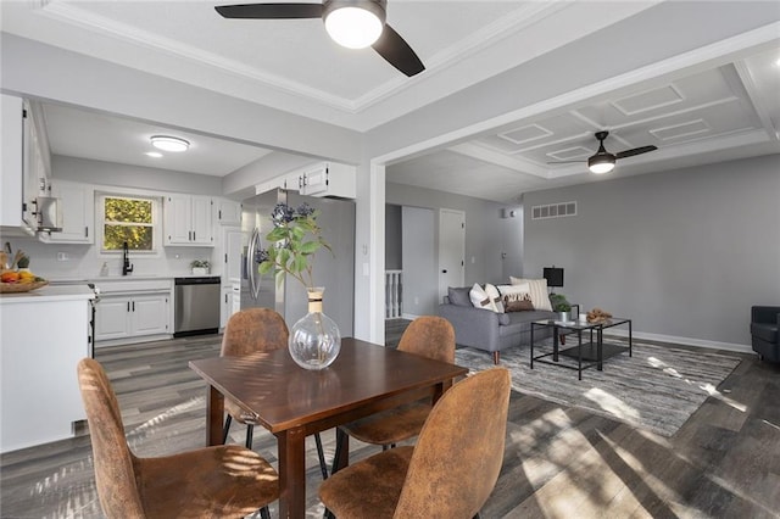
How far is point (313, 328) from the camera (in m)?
1.512
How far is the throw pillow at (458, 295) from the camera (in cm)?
510.5
